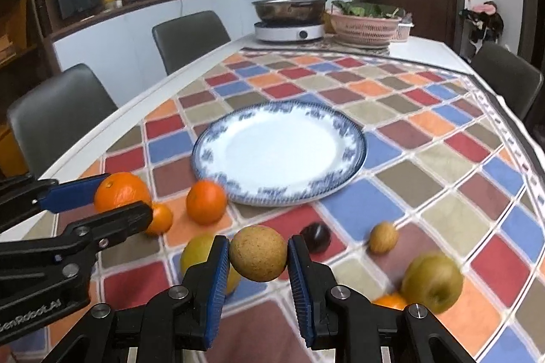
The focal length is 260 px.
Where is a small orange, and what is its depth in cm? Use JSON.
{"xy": [205, 203], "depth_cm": 23.4}
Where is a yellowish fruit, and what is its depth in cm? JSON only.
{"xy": [257, 252], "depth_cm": 10.7}
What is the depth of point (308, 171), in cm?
29.2
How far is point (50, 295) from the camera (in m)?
0.06
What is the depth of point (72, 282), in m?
0.07
